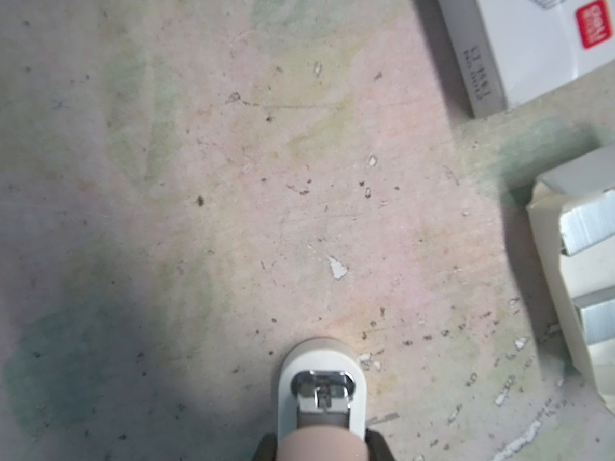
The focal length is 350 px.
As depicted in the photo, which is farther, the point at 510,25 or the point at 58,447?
the point at 58,447

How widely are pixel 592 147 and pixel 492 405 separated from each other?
8.2 centimetres

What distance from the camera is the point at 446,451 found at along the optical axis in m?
0.118

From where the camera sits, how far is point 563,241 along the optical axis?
0.098m

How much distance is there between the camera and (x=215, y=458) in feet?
0.390

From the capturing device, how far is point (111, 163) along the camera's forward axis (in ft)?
0.336

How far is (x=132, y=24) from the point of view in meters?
0.096

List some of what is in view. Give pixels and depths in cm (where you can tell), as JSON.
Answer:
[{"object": "staples", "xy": [600, 227], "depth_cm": 9.7}, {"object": "stapler", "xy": [323, 407]}]

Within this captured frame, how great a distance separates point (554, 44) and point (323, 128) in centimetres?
5.7

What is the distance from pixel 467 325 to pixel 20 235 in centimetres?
13.9

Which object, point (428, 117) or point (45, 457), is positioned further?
point (45, 457)

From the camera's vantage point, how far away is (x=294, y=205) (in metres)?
0.104

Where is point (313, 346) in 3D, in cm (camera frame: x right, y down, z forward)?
(0.2, 3.2, 10.0)

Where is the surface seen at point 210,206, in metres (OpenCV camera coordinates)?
(-0.028, -0.006, 0.104)

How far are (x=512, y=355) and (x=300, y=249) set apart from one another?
7.8 centimetres

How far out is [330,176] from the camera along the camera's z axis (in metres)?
0.102

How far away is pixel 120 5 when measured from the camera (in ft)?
0.313
